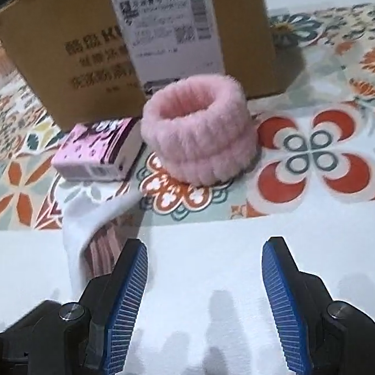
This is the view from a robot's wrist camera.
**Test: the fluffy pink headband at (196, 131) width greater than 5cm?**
Yes.

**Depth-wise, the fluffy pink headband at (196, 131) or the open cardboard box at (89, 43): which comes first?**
The fluffy pink headband.

